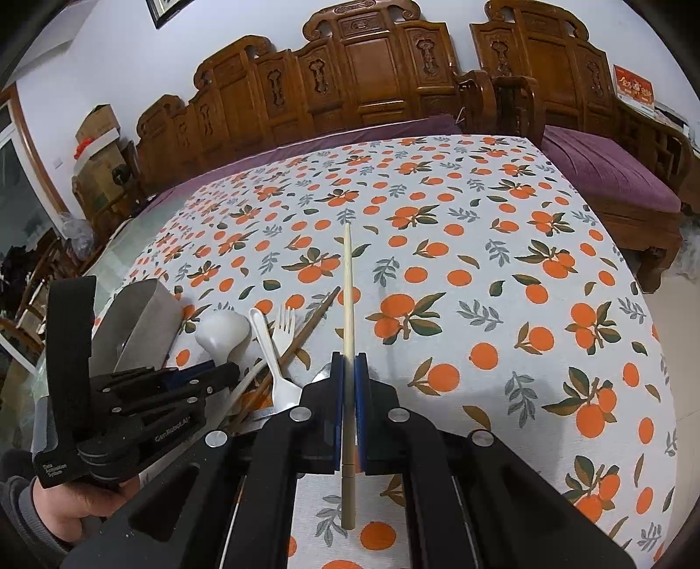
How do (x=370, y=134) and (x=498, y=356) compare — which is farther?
(x=370, y=134)

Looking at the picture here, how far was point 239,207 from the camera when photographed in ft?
1.477

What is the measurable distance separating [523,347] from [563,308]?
0.058m

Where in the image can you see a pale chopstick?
(347, 306)

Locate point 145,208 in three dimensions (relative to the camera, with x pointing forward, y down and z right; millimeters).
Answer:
(1335, -572, -1331)

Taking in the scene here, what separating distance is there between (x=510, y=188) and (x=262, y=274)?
13.11 inches

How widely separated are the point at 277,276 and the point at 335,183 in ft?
0.670

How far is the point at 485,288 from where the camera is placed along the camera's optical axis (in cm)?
20.5

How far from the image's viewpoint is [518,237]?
23.1 centimetres

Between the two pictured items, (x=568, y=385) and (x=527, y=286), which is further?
(x=527, y=286)

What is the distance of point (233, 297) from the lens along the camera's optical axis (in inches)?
11.08

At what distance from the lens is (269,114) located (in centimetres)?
106.3

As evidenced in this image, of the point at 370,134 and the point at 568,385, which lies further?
the point at 370,134

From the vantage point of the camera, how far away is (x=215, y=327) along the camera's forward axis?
0.707 ft

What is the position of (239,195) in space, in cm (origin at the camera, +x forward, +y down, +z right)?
(49.3, -20.3, -22.1)

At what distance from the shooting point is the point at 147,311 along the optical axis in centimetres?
22.8

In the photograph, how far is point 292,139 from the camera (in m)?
1.117

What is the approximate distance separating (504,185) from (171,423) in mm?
415
